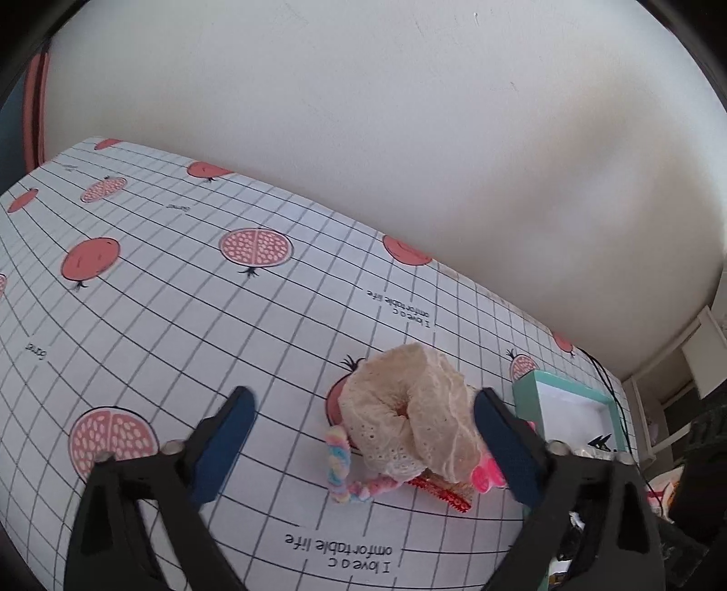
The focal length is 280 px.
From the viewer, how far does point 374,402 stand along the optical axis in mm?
161

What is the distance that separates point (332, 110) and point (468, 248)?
0.894ft

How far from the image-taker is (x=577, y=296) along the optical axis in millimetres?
374

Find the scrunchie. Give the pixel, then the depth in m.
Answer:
(409, 409), 0.144 m

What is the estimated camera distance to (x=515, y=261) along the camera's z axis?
1.229ft

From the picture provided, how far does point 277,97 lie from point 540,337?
0.50 meters

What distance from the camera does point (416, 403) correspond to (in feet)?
0.47

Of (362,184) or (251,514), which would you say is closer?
(251,514)

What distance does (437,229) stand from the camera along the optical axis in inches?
14.84

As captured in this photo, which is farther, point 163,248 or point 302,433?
point 163,248

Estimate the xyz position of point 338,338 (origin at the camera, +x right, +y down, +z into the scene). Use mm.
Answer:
(-19, 20, 216)

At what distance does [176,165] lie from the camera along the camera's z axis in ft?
0.93

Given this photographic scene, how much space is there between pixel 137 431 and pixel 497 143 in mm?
445

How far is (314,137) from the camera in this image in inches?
12.72

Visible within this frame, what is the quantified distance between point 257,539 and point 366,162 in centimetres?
40.1

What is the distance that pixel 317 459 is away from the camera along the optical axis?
15.3 centimetres

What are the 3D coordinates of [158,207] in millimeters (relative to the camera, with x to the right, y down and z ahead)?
(-223, -114, 228)

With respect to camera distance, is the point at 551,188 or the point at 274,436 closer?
the point at 274,436

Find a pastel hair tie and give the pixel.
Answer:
(338, 464)
